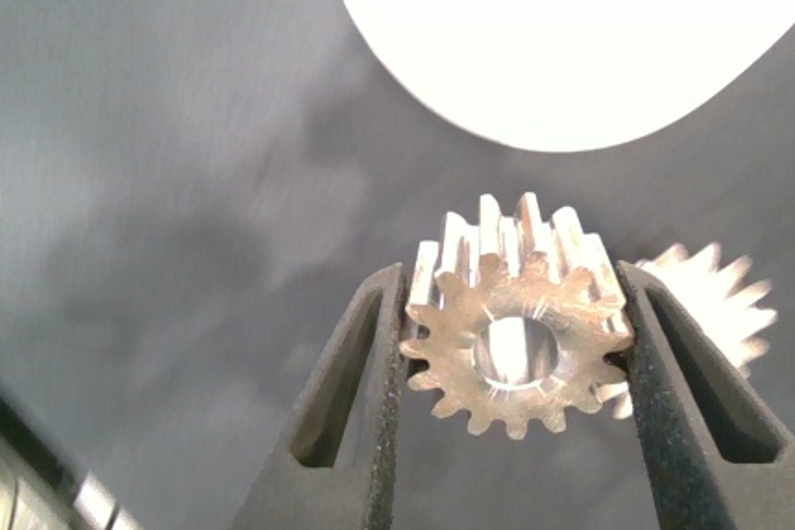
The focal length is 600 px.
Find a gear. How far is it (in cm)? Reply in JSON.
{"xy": [514, 301], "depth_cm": 10.1}
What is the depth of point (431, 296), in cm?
10.3
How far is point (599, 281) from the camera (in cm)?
10.1
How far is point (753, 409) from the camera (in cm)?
8.3
